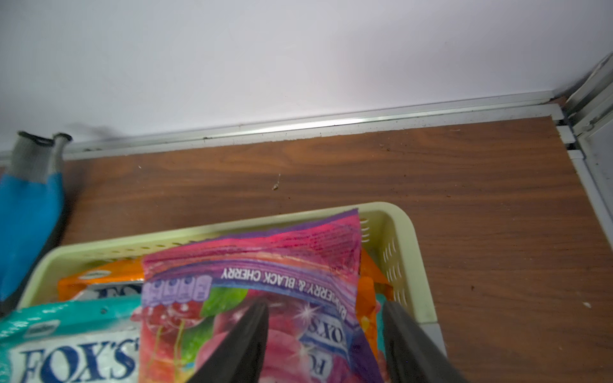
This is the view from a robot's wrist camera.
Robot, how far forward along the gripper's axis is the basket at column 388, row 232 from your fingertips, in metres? Estimated 0.056 m.
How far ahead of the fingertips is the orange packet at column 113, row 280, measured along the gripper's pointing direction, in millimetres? It's 59 mm.
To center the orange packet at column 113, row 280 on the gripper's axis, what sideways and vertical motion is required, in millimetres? Go 161 mm left and 45 mm down.
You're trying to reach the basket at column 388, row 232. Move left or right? Right.
